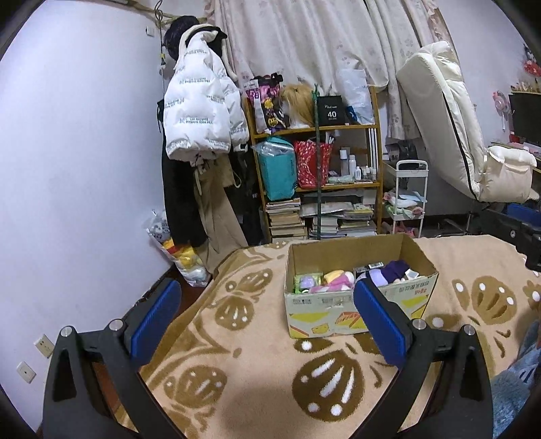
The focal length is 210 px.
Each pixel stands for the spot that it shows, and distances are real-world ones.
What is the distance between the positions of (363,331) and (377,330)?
0.906 feet

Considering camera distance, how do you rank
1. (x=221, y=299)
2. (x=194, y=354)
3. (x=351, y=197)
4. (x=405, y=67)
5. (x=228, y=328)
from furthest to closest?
(x=351, y=197), (x=405, y=67), (x=221, y=299), (x=228, y=328), (x=194, y=354)

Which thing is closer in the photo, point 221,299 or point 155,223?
point 221,299

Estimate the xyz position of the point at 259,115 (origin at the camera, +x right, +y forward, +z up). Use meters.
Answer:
(-0.044, 0.982, 0.537)

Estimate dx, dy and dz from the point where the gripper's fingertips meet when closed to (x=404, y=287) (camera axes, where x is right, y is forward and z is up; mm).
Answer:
(194, 108, -61)

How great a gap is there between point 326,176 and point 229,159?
1.774 ft

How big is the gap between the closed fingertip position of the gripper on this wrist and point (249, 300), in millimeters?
339

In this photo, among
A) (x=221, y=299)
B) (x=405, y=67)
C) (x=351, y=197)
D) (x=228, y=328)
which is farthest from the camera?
(x=351, y=197)

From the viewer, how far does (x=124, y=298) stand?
33.66 inches

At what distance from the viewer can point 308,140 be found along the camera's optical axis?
1015mm

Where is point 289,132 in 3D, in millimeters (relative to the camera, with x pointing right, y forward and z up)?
(113, 1019, 457)

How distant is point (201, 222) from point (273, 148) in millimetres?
536

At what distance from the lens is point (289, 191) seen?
3.642ft

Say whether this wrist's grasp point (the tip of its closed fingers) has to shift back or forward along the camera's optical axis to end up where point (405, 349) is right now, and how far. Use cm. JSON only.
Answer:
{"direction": "back", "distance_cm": 7.8}

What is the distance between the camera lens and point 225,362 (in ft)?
0.97

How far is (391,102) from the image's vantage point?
95.4cm

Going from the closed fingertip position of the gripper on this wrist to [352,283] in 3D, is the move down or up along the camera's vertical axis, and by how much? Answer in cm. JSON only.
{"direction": "down", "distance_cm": 6.2}

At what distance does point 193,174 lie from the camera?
97.6 centimetres

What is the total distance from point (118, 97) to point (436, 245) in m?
1.55

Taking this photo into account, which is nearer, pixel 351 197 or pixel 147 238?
pixel 147 238

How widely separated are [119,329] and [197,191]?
1.01m

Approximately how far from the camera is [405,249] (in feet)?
1.14

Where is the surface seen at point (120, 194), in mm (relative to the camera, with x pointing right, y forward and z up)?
(-757, 872, 132)

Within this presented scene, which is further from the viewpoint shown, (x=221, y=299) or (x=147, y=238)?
(x=147, y=238)

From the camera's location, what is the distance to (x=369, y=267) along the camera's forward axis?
37.1 centimetres

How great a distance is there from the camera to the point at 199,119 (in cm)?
71.6

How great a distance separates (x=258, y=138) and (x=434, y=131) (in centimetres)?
95.2
